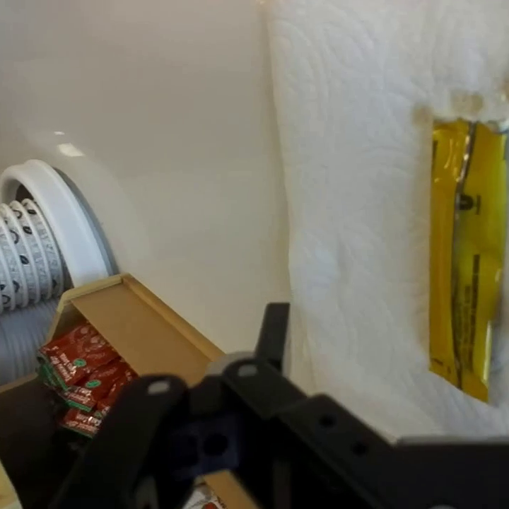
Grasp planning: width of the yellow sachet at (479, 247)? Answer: approx. 2.5 cm
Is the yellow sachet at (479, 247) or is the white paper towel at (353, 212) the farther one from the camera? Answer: the white paper towel
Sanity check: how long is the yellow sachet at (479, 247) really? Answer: approx. 9.4 cm
